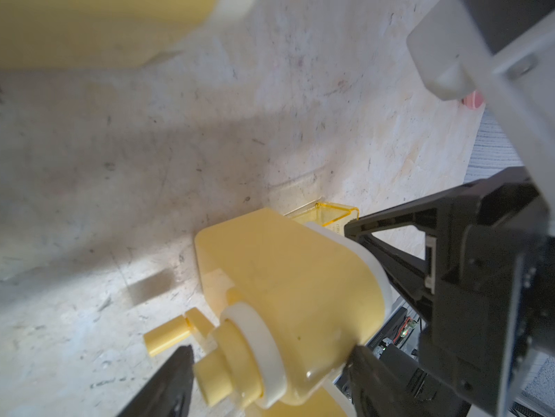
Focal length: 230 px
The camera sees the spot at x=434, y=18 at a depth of 8.6 cm.
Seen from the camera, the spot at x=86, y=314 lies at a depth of 9.4 cm.
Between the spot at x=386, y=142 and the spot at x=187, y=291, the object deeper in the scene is the spot at x=386, y=142.
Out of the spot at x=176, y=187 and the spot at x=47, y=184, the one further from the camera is the spot at x=176, y=187.
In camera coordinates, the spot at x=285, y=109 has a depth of 13.7 cm.
